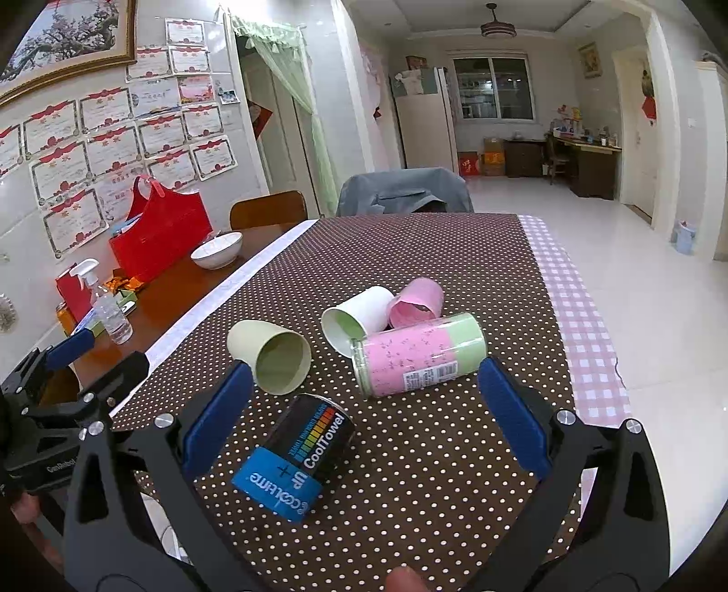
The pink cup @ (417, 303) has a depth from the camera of 32.9 cm.
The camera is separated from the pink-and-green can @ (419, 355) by 25.5 cm.
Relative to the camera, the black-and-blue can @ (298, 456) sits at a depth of 17.6 cm.
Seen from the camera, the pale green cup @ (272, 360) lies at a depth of 33.2 cm.
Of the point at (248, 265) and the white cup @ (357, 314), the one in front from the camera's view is the white cup @ (357, 314).
